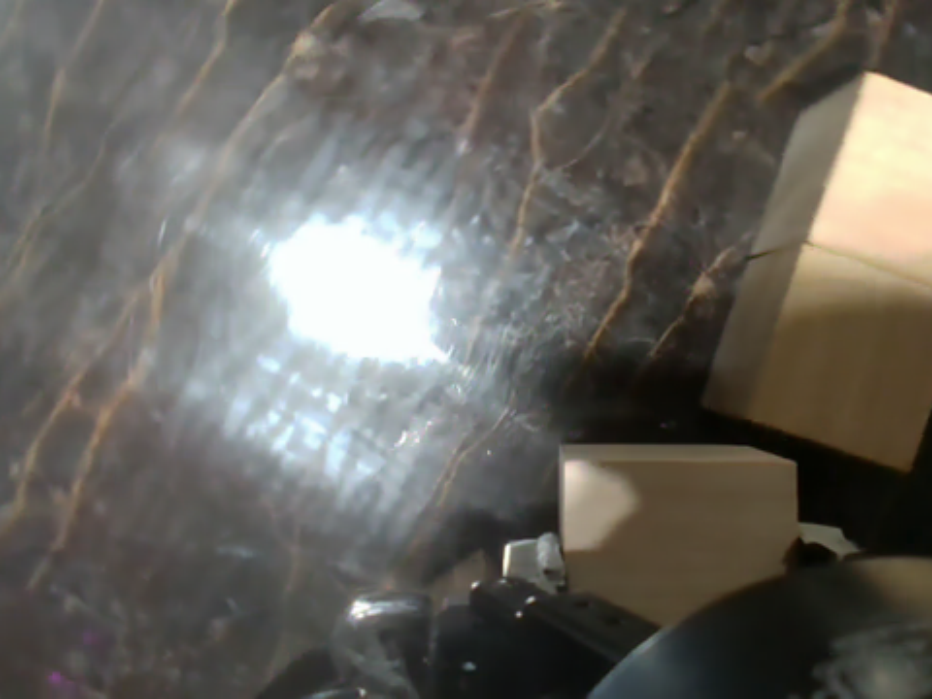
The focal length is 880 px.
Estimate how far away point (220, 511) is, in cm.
27.5
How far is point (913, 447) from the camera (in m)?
0.239
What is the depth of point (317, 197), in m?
0.276
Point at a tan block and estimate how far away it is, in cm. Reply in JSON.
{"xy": [841, 331], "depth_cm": 23.8}
